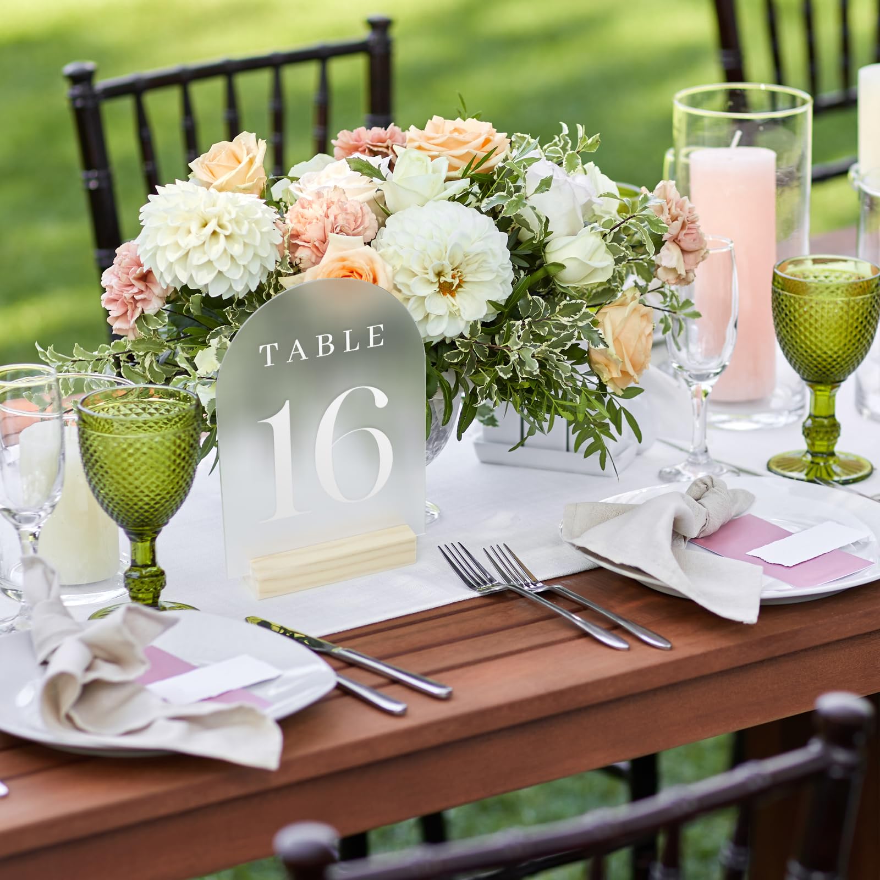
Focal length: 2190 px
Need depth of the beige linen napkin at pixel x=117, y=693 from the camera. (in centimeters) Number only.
139.0
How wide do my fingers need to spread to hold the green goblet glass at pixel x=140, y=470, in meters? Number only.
0.075
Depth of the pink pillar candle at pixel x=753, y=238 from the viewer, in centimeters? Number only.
200.6
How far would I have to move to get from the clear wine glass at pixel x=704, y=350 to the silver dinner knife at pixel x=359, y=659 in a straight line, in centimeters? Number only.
46.8
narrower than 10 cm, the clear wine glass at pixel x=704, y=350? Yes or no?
yes
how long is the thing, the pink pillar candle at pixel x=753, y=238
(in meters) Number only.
0.231
